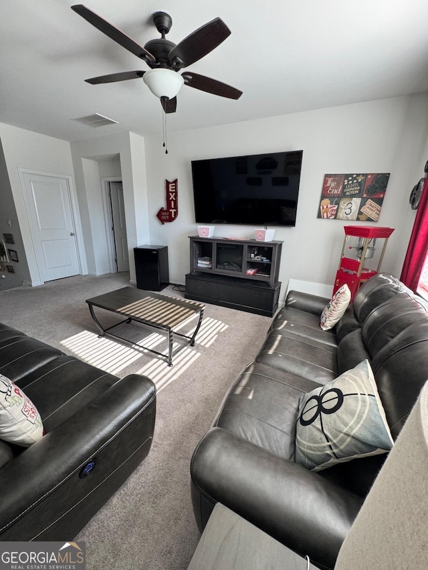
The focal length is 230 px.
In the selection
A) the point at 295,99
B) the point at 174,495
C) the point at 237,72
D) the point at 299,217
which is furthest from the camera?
the point at 299,217

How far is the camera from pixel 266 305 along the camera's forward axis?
321 cm

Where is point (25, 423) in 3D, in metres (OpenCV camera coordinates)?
(-0.68, 0.50, 0.84)

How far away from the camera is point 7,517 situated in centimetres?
67

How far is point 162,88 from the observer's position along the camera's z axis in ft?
5.37

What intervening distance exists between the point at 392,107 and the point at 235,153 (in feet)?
6.03

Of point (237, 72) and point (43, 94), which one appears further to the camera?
point (43, 94)

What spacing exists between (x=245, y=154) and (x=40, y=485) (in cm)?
373

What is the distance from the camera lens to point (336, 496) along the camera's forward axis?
724 millimetres

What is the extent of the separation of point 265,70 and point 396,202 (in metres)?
1.98

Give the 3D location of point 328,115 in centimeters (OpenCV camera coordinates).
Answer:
(137, -204, 280)

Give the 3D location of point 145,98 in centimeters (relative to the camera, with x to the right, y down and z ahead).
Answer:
(-77, -210, 263)

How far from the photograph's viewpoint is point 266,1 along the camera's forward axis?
145 centimetres

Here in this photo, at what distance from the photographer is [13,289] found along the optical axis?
13.3 feet

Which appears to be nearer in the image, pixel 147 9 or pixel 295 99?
pixel 147 9

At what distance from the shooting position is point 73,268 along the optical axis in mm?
4926

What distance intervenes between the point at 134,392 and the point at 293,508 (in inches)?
28.9

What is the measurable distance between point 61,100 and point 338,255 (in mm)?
3895

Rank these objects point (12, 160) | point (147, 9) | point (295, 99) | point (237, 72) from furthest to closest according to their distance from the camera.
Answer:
point (12, 160) > point (295, 99) > point (237, 72) > point (147, 9)

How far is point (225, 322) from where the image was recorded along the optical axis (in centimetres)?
302

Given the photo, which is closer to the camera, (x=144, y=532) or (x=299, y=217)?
(x=144, y=532)

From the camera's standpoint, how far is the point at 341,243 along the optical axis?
3037 millimetres

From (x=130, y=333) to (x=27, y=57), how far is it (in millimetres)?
2681
